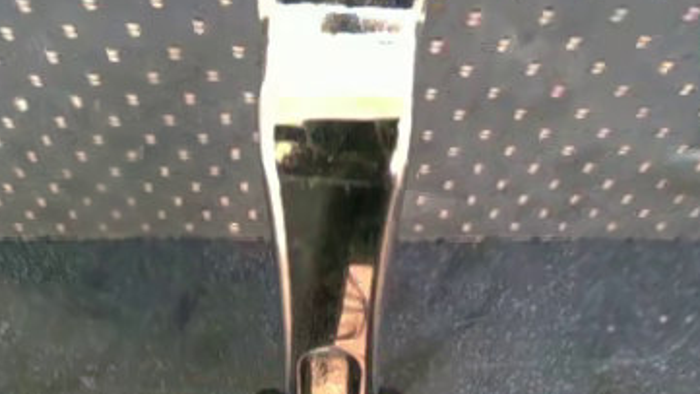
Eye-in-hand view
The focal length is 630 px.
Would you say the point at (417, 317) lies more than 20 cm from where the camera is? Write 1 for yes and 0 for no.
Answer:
1
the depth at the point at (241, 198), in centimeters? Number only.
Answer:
33.3
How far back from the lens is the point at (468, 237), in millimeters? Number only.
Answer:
360
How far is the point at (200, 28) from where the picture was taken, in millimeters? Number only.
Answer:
240
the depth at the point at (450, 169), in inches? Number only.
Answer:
12.3
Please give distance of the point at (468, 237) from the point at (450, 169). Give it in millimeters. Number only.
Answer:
63
